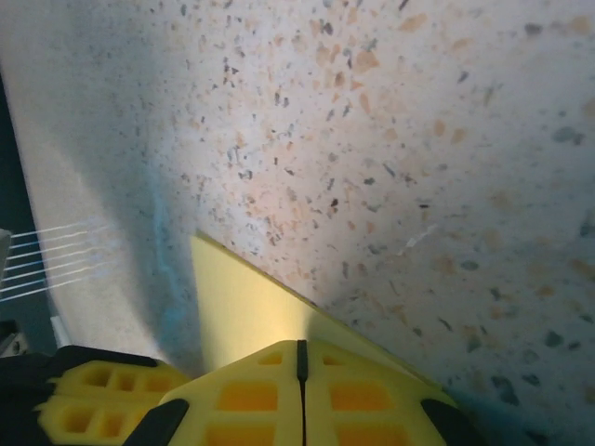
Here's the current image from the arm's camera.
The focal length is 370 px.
> What's the camera depth reading for the surface at [21, 412]? I need it in millimeters. No need to be exact.
122
> Is the distance from the camera to the surface at [507, 419] greater than the distance to the paper at [242, 307]? (Y/N)
N
> Estimate how far the paper at [242, 307] lies from the surface at [274, 46] in the physical scene. I need it in millimeters. No need to be exact.
76
> I want to know how far the surface at [246, 362] is from the camera. I need it in millimeters. No need to be exact.
77
> Report the depth value at the surface at [274, 46]. I need it in millimeters. No need to be exact.
81
> does the surface at [196, 35] sit further than 200 millimetres away from the lens
(Y/N)
N
